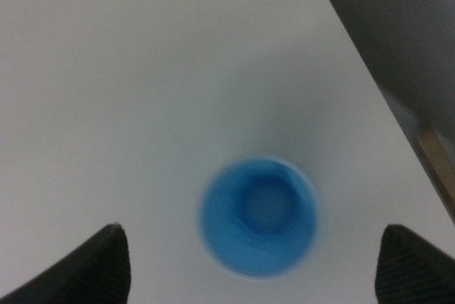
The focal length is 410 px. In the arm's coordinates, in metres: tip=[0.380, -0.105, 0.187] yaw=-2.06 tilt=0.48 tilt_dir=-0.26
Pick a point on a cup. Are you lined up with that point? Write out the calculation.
Cup: pixel (260, 216)
Going straight down, the gripper lands at: (269, 223)
Gap right in the image ≈ -0.007 m
Gap up in the image ≈ 0.005 m
Image right, in the arm's axes = (cos(yaw), sin(yaw)) = (cos(-2.06), sin(-2.06)) = (-0.470, -0.883)
Image up, in the arm's axes = (-sin(yaw), cos(yaw)) = (0.883, -0.470)
Move = gap right × image right + gap up × image up = -0.007 × (-0.470, -0.883) + 0.005 × (0.883, -0.470) = (0.008, 0.004) m
New position = tip + move = (0.380, -0.105) + (0.008, 0.004) = (0.388, -0.101) m
Length of the move = √(0.008² + 0.004²) = 0.009 m
Lined up (within 0.02 m)? 0.009 < 0.02, so yes
